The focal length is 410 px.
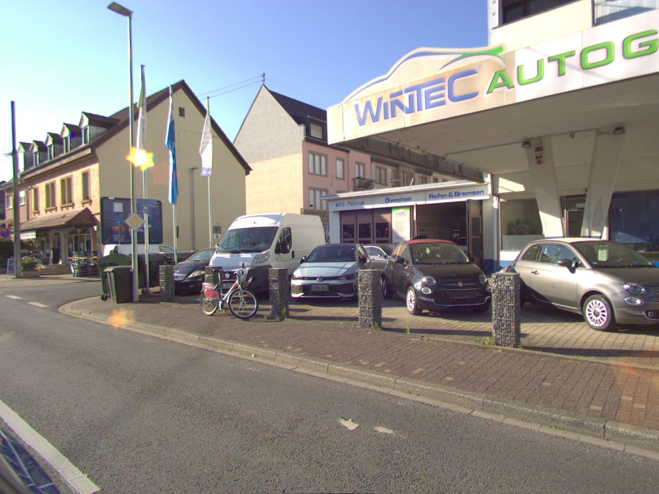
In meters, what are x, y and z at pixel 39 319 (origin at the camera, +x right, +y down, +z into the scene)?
(-7.06, 1.72, 10.21)

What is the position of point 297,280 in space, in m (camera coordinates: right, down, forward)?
(-0.77, 0.79, 10.00)

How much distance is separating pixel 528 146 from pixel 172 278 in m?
10.2

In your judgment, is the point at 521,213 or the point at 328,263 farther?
the point at 521,213

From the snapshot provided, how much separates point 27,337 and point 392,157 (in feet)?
28.9

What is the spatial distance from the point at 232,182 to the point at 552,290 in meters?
28.6

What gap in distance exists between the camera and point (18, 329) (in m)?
8.80

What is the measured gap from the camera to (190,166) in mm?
30139

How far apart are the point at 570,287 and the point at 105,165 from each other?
1039 inches

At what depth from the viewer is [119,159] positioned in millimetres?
26233

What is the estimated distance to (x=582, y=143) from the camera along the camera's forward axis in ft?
35.7

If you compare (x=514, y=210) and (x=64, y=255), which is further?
(x=64, y=255)

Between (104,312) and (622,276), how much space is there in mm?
10967

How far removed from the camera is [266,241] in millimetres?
12944

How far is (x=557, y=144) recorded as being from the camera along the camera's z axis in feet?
36.3

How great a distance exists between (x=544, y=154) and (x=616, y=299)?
16.6 feet

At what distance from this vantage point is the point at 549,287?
7.61 m

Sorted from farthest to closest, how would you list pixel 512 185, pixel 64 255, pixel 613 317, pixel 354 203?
pixel 64 255 → pixel 354 203 → pixel 512 185 → pixel 613 317

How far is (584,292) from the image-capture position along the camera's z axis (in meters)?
6.78

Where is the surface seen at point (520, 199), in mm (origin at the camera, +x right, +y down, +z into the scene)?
(7524, -1843, 16001)

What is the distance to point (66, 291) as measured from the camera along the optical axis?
1761 centimetres

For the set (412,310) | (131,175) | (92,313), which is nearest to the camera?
(412,310)

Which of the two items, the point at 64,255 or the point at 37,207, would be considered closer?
the point at 64,255
